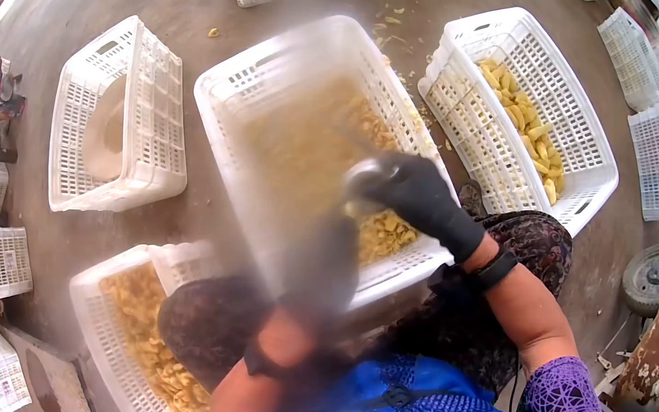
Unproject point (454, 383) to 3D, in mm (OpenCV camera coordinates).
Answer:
(174, 227, 293)

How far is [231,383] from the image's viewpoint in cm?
27.4

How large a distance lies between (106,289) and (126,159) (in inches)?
15.42

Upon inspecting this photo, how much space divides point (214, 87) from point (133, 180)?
0.277 meters

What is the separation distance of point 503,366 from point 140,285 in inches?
31.83

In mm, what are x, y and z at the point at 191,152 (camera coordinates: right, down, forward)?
(-404, -166, 758)

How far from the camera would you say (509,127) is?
0.454 metres

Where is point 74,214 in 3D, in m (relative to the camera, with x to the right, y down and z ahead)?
(-1.009, 0.006, 0.782)

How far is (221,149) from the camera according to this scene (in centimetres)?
47.9

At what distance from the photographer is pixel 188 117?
765mm

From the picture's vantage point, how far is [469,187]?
2.201 ft

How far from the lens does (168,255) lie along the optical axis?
1.732 feet

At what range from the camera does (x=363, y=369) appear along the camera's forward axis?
0.993 ft

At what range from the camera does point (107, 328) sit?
540 millimetres

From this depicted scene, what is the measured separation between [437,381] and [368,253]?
0.197 m

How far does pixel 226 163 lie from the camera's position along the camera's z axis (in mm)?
473
